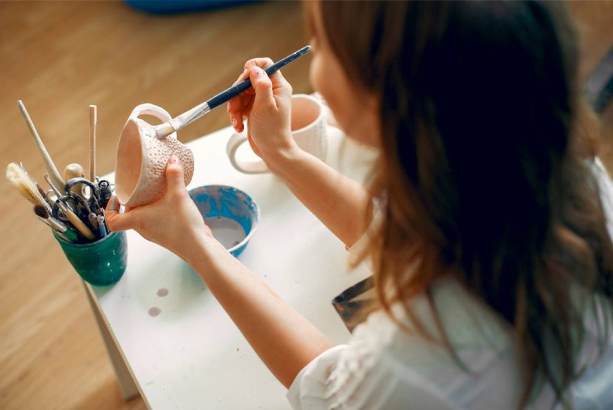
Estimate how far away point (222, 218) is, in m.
0.76
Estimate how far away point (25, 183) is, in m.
0.62
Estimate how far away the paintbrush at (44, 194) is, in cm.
64.2
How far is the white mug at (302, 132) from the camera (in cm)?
79.5
